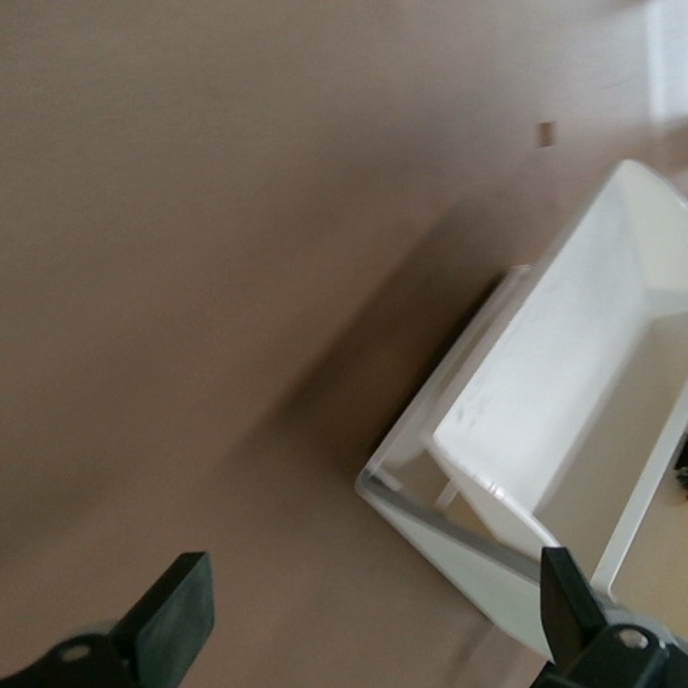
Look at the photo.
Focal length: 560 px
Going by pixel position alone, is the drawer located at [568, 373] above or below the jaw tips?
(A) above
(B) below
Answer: (A)
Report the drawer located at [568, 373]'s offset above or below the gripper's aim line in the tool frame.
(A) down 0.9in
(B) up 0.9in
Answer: (B)
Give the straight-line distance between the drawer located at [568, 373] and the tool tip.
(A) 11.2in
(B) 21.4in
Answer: (A)
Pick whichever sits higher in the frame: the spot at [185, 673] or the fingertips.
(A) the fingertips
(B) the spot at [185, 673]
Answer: (A)
